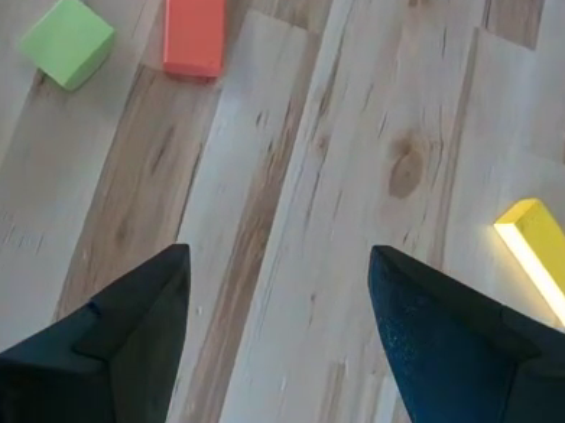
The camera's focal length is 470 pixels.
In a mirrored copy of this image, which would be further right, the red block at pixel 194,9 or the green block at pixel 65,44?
the green block
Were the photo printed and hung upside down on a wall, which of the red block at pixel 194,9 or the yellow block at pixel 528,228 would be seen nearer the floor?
the red block
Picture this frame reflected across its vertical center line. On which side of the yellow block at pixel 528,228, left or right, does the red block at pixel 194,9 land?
right
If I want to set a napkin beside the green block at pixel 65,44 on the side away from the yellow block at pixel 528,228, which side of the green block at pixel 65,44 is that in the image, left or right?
left
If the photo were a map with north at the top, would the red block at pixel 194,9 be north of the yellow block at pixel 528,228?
yes
